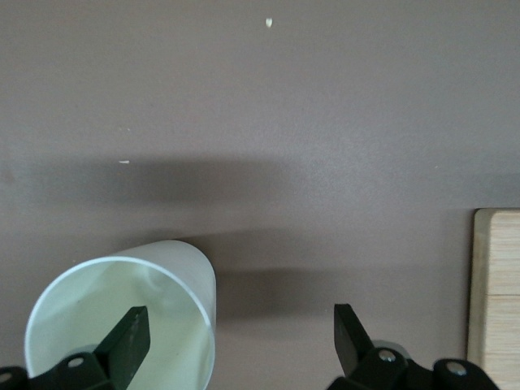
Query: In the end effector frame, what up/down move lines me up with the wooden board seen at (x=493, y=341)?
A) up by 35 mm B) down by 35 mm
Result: B
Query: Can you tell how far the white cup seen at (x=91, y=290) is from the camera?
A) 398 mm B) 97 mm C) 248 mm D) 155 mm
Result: D
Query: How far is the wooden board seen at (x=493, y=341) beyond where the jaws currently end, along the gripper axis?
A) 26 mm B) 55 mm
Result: A
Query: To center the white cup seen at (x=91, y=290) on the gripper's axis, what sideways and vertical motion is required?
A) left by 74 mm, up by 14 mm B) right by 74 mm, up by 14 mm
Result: A
